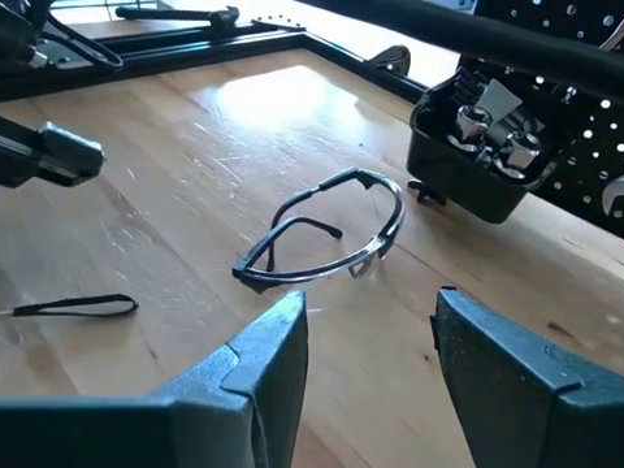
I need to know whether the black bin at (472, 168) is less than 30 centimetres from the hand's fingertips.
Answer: Yes
